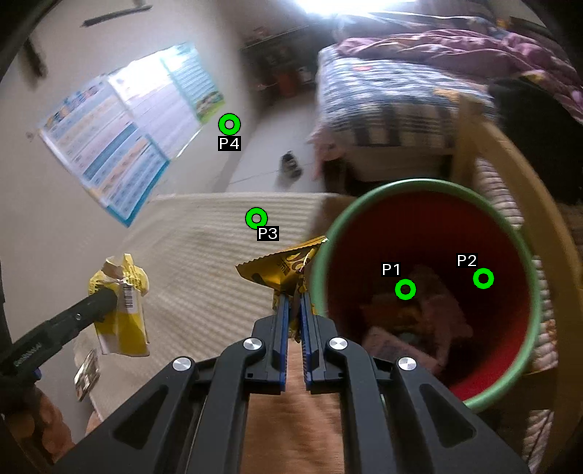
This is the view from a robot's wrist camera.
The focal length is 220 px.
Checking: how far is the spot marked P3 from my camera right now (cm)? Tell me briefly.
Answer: Maybe 33.9 cm.
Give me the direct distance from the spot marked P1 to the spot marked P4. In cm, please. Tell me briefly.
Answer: Just about 155.2 cm.
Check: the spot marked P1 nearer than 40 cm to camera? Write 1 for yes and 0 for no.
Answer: 1
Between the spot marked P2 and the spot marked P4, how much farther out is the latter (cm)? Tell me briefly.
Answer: The spot marked P4 is farther by 116.6 cm.
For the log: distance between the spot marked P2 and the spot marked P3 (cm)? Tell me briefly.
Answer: approx 34.7 cm
